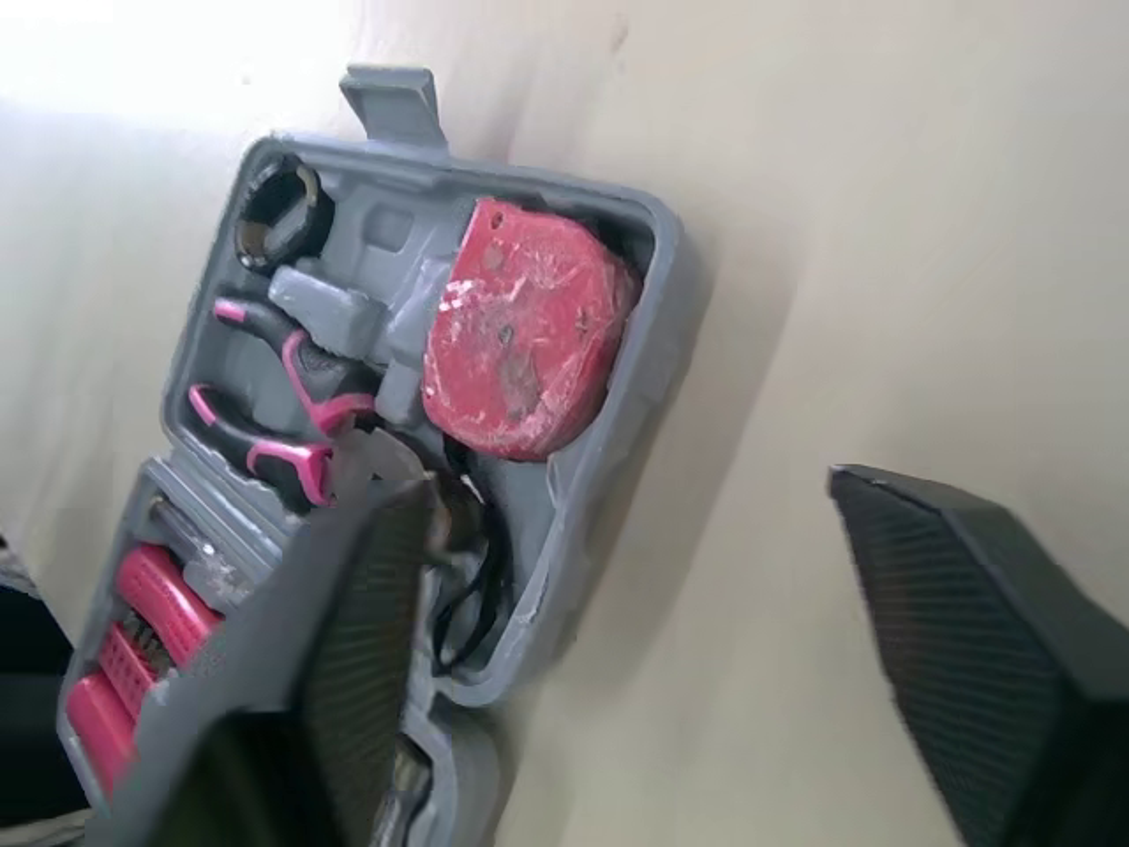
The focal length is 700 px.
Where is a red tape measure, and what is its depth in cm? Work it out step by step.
Location: (521, 336)
Opposite edges: (486, 452), (565, 218)
Span in pixels = sqrt((565 - 486)**2 + (452 - 218)**2) = 247 px
Real span ~ 5.7 cm
Depth = focal length * real span / span in pixels = 700 * 5.7 / 247 = 16.2 cm
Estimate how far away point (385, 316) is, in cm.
21.2
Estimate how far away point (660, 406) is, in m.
0.17
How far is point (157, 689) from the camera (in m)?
0.25
